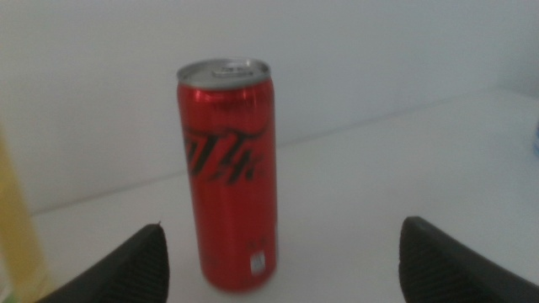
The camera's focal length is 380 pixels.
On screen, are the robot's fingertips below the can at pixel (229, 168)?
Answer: Yes.
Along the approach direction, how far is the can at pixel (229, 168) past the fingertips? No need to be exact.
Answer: Measured along the approach axis, the fingertips are short of the can at pixel (229, 168) by 9 cm.
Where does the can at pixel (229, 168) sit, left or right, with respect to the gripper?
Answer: The can at pixel (229, 168) is positioned to the gripper's left.
